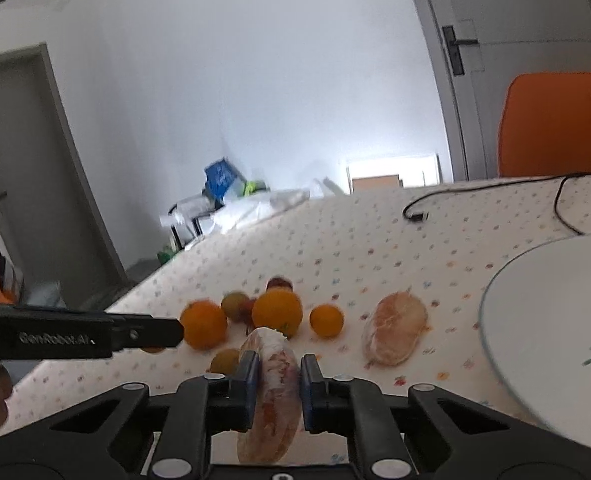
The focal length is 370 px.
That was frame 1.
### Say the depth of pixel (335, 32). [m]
1.59 m.

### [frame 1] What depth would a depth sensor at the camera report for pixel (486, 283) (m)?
0.27 m.

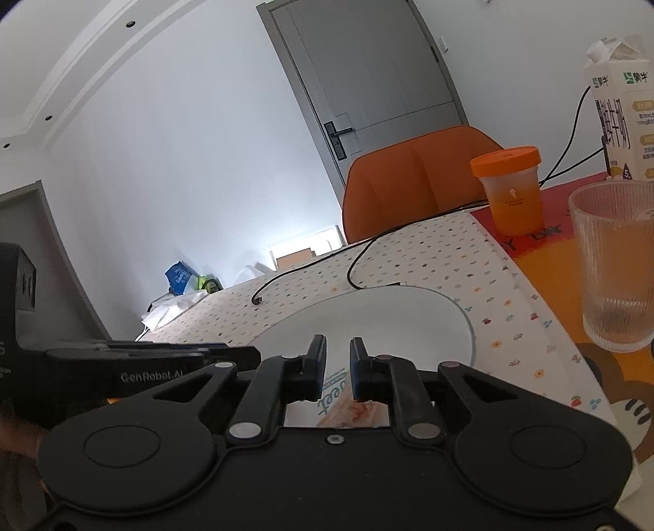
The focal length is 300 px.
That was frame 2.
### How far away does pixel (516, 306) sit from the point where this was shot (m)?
0.22 m.

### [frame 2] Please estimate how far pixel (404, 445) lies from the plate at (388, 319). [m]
0.21 m.

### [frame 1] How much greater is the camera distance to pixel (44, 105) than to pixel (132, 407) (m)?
2.12 m.

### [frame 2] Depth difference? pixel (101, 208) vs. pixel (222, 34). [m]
0.51 m.

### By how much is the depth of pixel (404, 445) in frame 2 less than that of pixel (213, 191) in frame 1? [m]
1.92 m.

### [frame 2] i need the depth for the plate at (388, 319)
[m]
0.26 m.

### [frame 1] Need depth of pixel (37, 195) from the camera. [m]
2.17 m.

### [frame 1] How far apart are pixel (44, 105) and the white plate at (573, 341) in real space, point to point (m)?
3.05 m.

